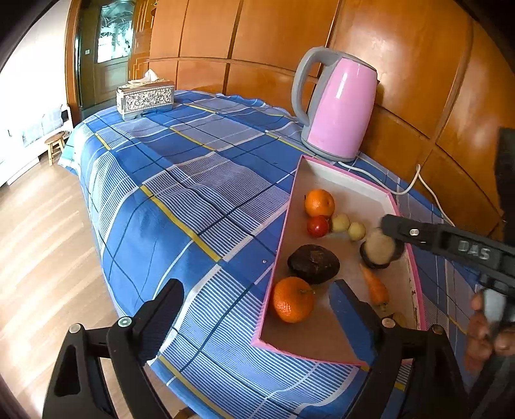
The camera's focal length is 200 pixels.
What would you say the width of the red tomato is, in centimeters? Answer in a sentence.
A gripper closing on the red tomato needs an opening of about 2.8 cm.

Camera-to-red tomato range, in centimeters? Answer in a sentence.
The range from the camera to the red tomato is 22.1 cm.

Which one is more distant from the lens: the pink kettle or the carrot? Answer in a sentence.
Of the pair the pink kettle and the carrot, the one farther out is the pink kettle.

